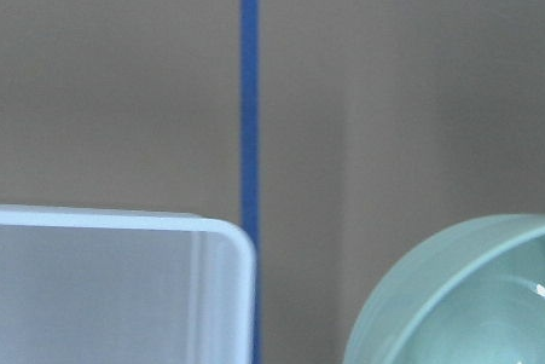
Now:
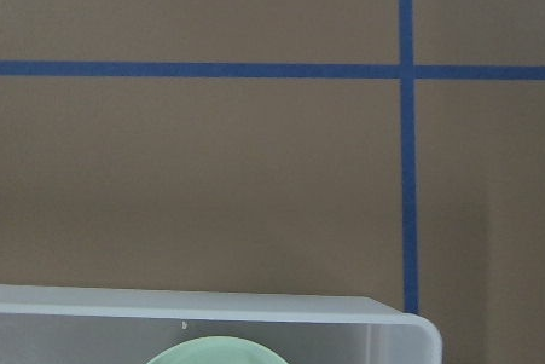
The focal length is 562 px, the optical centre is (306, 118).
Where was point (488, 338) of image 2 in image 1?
[340, 259]
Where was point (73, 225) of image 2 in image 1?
out of view
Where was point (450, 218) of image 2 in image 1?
[298, 119]
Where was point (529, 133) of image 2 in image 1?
[395, 21]
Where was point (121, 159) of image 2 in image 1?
out of view
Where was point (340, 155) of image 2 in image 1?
[161, 38]
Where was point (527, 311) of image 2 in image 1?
[385, 227]
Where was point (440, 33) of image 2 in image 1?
out of view
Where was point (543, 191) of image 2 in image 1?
[408, 89]
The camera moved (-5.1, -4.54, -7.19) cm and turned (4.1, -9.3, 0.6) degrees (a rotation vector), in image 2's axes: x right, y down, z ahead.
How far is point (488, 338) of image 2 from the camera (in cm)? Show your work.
In image 1: (340, 259)
Lens distortion: small
With the camera's turn undone = (340, 259) rotated by (-4.1, 9.3, -0.6) degrees = (437, 306)
Disparity in x = 437 − 488 = -51 px
Pixels from centre = 437 − 306 = 131 px
Depth = (focal length × move right − pixels from centre × move ahead) ÷ disparity = (562 × (-5.1) − 131 × (-7.19)) ÷ (-51) = (-2866.2 − (-941.89)) ÷ (-51) = -1924.31 ÷ (-51) = 37.7 cm
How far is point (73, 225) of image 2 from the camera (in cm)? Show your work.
In image 1: out of view, so can't triangulate
Depth by eye ≈ 36.8 cm
